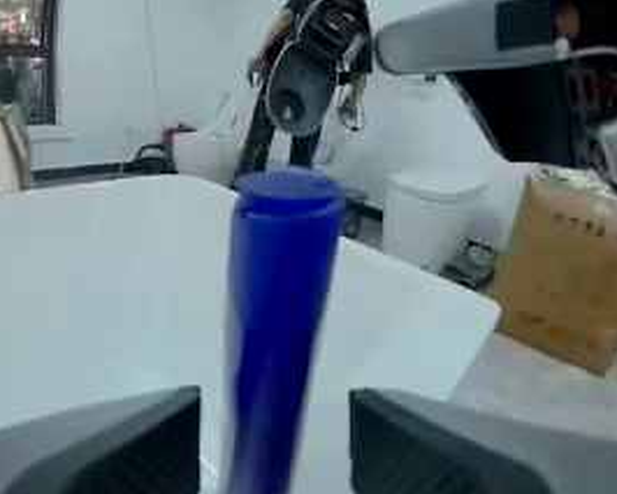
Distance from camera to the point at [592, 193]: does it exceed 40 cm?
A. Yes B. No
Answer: A. Yes
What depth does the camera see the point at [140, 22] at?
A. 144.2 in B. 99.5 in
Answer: B. 99.5 in
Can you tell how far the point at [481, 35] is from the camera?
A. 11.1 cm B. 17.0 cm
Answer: A. 11.1 cm
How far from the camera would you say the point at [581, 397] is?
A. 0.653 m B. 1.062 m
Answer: B. 1.062 m
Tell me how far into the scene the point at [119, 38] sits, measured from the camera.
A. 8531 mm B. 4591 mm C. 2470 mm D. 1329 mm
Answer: C. 2470 mm
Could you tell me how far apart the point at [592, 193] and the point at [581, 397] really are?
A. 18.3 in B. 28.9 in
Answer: B. 28.9 in
